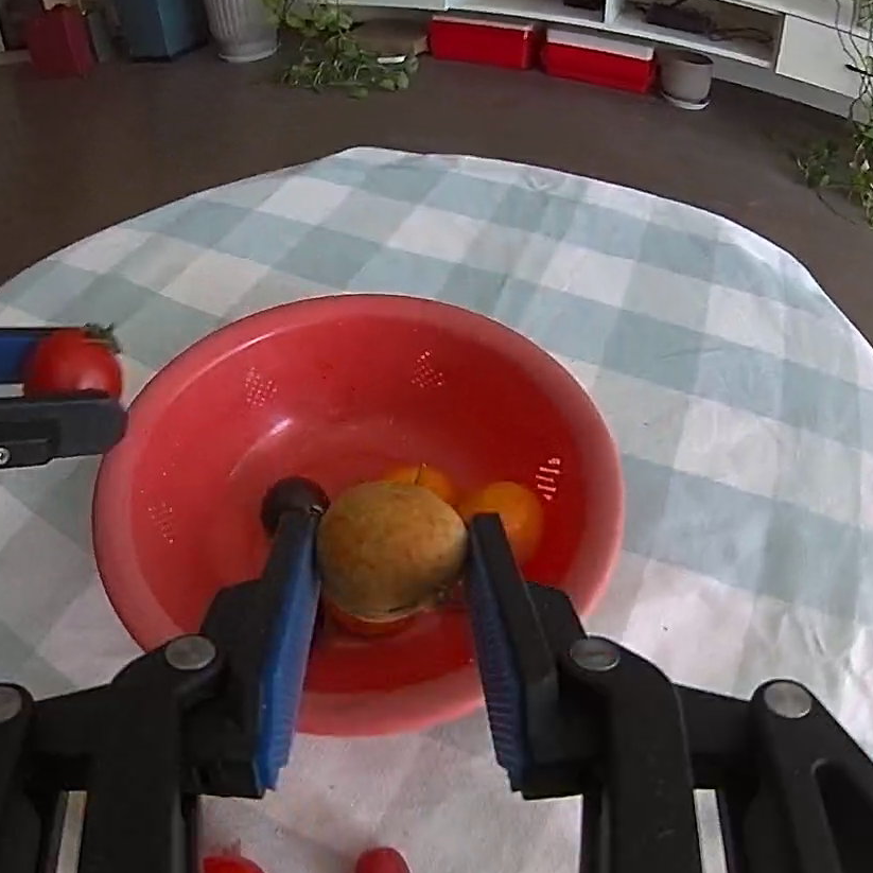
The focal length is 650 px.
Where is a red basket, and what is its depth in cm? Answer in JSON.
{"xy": [329, 389], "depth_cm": 31.0}
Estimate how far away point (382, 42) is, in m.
1.974
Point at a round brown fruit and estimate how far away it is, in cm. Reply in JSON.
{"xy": [387, 547], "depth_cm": 11.6}
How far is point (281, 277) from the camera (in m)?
0.409
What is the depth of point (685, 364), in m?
0.338
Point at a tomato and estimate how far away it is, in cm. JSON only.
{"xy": [69, 361], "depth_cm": 17.3}
